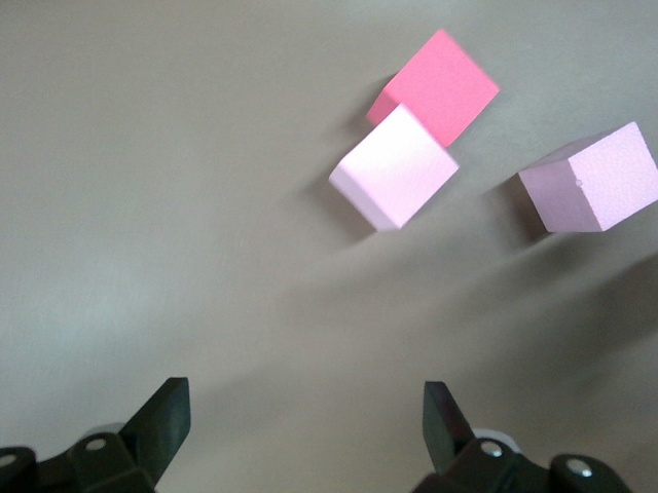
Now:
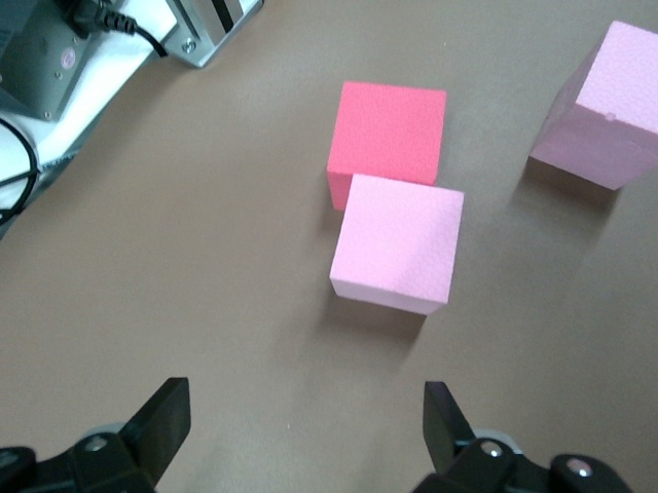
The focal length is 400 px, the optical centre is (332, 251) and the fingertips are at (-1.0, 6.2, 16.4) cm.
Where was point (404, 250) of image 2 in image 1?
[396, 178]
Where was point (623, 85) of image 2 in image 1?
[602, 168]
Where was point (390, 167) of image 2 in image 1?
[426, 116]
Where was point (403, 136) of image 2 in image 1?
[450, 100]
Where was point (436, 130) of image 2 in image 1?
[473, 112]
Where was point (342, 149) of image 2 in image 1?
[404, 81]
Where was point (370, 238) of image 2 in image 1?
[381, 156]
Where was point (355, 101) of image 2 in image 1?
[436, 50]
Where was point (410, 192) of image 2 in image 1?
[427, 143]
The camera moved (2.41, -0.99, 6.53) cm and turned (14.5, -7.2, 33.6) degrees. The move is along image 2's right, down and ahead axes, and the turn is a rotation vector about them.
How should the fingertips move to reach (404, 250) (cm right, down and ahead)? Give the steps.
In image 1: (396, 178)
Lens distortion: small, but there's too little parallax to triangulate reliably
Depth ≈ 20.7 cm
Right of the camera = (x - centre x) × depth / focal length = (404 - 332) × 20.7 / 400 = 3.7 cm
Down from the camera = (y - centre y) × depth / focal length = (250 - 251) × 20.7 / 400 = -0.1 cm
From the fingertips = (right, down, depth) - fingertips = (3.7, -0.1, 20.7) - (-1.0, 6.2, 16.4) = (4.7, -6.3, 4.3) cm
Would the fingertips close on that exact spot? no
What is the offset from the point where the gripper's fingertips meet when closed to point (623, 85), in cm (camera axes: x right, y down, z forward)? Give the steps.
In image 1: (602, 168)
Lens distortion: small
Corrected for the turn = (602, 168) rotated by (-14.5, 7.2, -33.6) degrees = (590, 111)
Shift in x = 590 - 623 = -33 px
Pixels from centre = 590 - 332 = 258 px
Depth = (focal length × move right - pixels from centre × move ahead) / shift = (400 × 2.41 - 258 × 6.53) / (-33) = (964 - 1684.74) / (-33) = -720.74 / (-33) = 21.8 cm
Right of the camera ≈ 16.1 cm
Down from the camera ≈ -9.1 cm
From the fingertips = (right, down, depth) - fingertips = (16.1, -9.1, 21.8) - (-1.0, 6.2, 16.4) = (17.1, -15.3, 5.4) cm
Would the fingertips close on that exact spot? no
